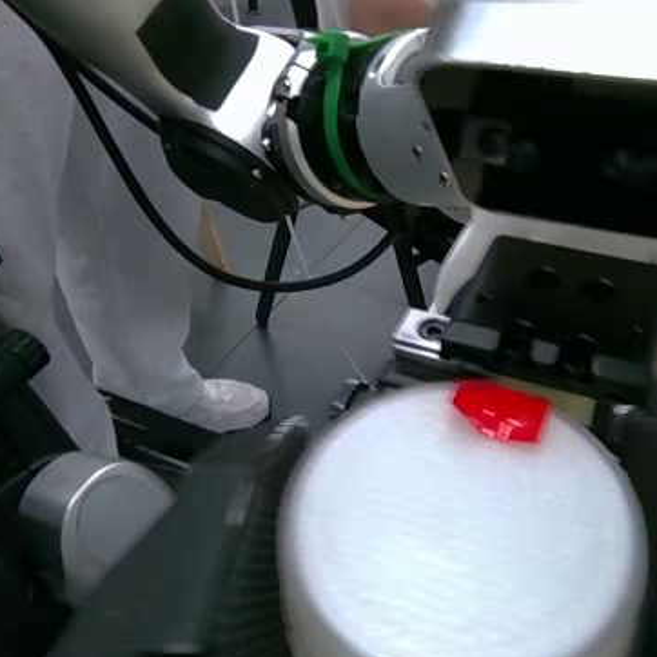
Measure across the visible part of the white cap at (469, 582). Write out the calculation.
True size ~ 3.9 cm
Opposite edges: (284, 582), (643, 582)
Apparent size = 643 - 284 = 359 px
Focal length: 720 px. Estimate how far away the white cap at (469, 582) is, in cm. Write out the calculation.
Distance from the camera = focal length * true size / apparent size = 720 * 3.9 / 359 = 7.8 cm
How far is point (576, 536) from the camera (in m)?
0.079
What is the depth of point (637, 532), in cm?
8.1
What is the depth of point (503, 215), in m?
0.133
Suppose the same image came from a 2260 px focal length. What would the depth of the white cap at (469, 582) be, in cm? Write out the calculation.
Distance from the camera = focal length * true size / apparent size = 2260 * 3.9 / 359 = 24.6 cm
